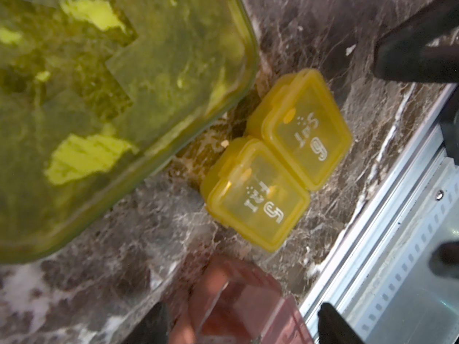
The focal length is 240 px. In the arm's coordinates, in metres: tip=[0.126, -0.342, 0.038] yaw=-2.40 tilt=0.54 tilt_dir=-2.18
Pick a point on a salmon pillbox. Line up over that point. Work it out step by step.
Salmon pillbox: pixel (238, 337)
Going straight down, the gripper lands at: (222, 284)
Error right in the picture ≈ 0.003 m
Error up in the picture ≈ -0.023 m
Picture right, in the arm's axes = (cos(yaw), sin(yaw)) = (cos(-2.40), sin(-2.40)) = (-0.737, -0.675)
Picture up, in the arm's axes = (-sin(yaw), cos(yaw)) = (0.675, -0.737)
Move = error right × picture right + error up × picture up = 0.003 × (-0.737, -0.675) + (-0.023) × (0.675, -0.737) = (-0.018, 0.015) m
Target = tip + move = (0.126, -0.342) + (-0.018, 0.015) = (0.108, -0.327) m
Length of the move = √((-0.018)² + 0.015²) = 0.023 m
Already lined up (within 0.02 m)? 0.023 ≥ 0.02, so no
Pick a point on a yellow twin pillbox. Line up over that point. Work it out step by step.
Yellow twin pillbox: pixel (275, 160)
Going straight down, the gripper lands at: (222, 284)
Error right in the picture ≈ 0.016 m
Error up in the picture ≈ 0.056 m
Picture right, in the arm's axes = (cos(yaw), sin(yaw)) = (cos(-2.40), sin(-2.40)) = (-0.737, -0.675)
Picture up, in the arm's axes = (-sin(yaw), cos(yaw)) = (0.675, -0.737)
Move = error right × picture right + error up × picture up = 0.016 × (-0.737, -0.675) + 0.056 × (0.675, -0.737) = (0.026, -0.052) m
Target = tip + move = (0.126, -0.342) + (0.026, -0.052) = (0.152, -0.394) m
Length of the move = √(0.026² + (-0.052)²) = 0.058 m
Already lined up (within 0.02 m)? 0.058 ≥ 0.02, so no
